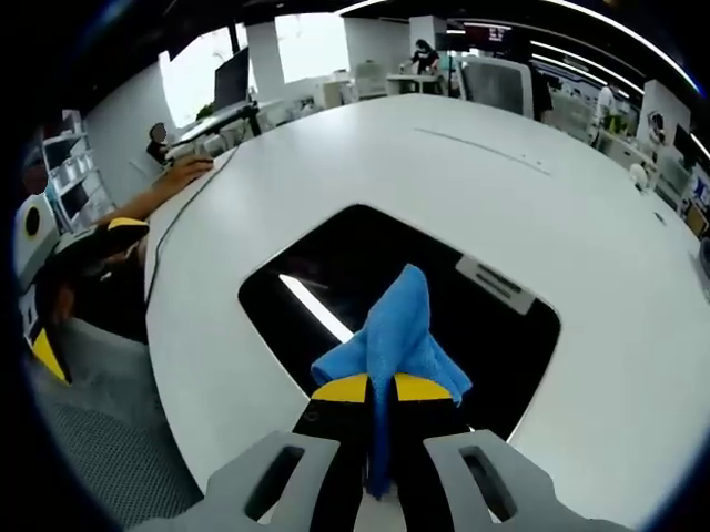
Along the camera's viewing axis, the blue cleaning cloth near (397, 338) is 5 inches out.
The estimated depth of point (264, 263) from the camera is 8 inches.
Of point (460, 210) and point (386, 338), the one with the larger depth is point (460, 210).
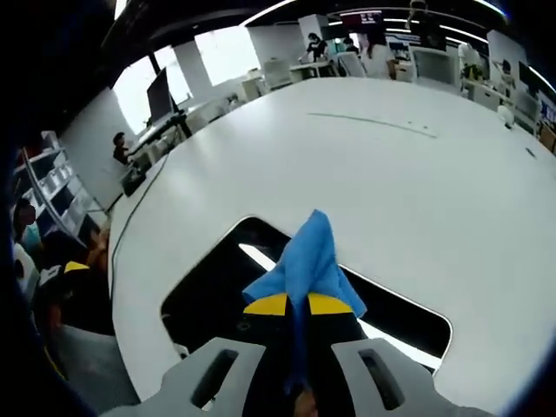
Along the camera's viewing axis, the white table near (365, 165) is 9 inches out.
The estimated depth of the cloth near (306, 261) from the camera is 5 inches.
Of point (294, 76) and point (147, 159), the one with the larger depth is point (294, 76).
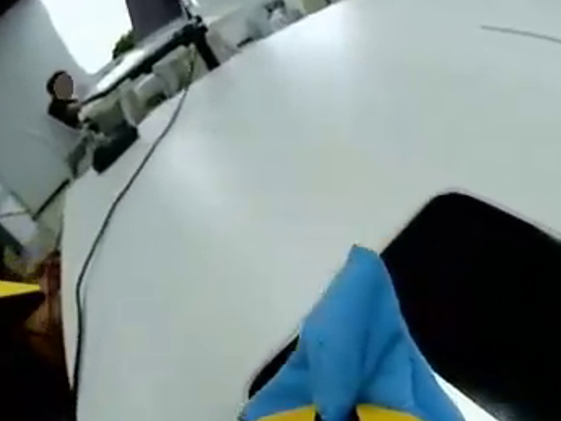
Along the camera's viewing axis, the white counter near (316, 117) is 12 inches out.
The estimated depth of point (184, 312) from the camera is 8 inches.
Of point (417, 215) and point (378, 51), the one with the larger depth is point (378, 51).
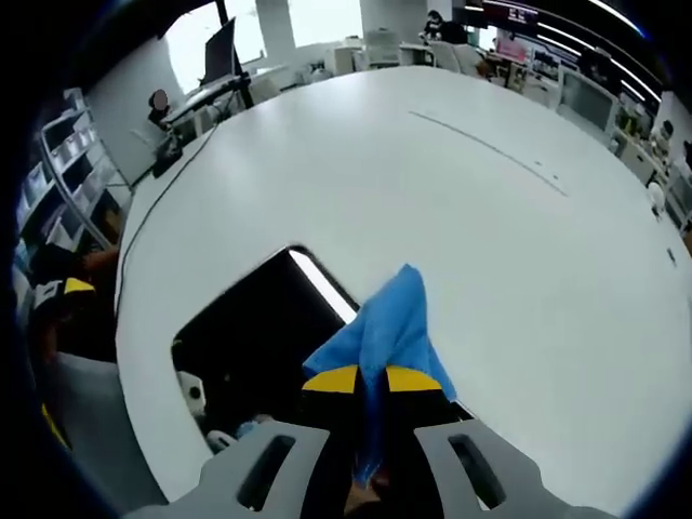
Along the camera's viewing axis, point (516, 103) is 17 inches out.
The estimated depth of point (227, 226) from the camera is 9 inches.
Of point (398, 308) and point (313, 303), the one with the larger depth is point (313, 303).
